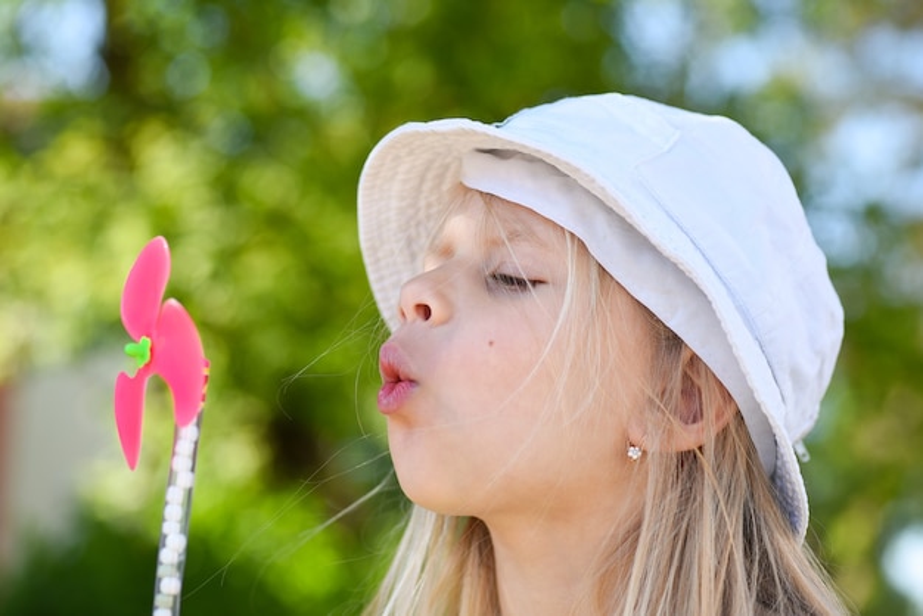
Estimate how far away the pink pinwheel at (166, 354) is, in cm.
62.1
